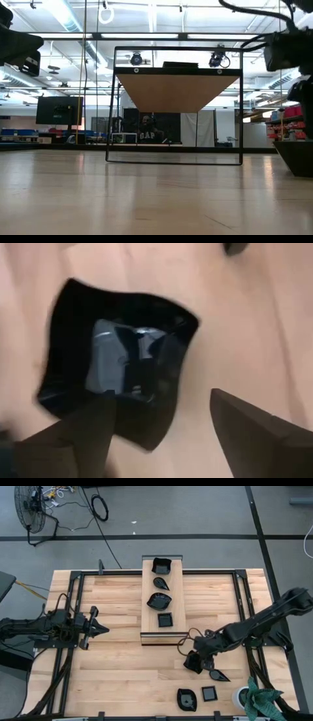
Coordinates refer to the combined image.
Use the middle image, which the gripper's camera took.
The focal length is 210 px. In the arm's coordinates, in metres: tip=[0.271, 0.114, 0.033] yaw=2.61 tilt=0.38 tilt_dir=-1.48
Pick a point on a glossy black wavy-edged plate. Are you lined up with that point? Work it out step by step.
Glossy black wavy-edged plate: pixel (117, 370)
Going straight down, the gripper lands at: (165, 397)
Offset right in the picture ~ -0.026 m
Offset up in the picture ~ 0.014 m
Picture right, in the arm's axes = (cos(yaw), sin(yaw)) = (cos(2.61), sin(2.61)) = (-0.862, 0.507)
Picture up, in the arm's axes = (-sin(yaw), cos(yaw)) = (-0.507, -0.862)
Move = offset right * picture right + offset up * picture up = -0.026 * (-0.862, 0.507) + 0.014 * (-0.507, -0.862) = (0.015, -0.025) m
New position = tip + move = (0.271, 0.114) + (0.015, -0.025) = (0.286, 0.089) m
Distance to move = sqrt(0.015**2 + (-0.025)**2) = 0.029 m
Lined up (within 0.02 m)? 0.029 >= 0.02, so no
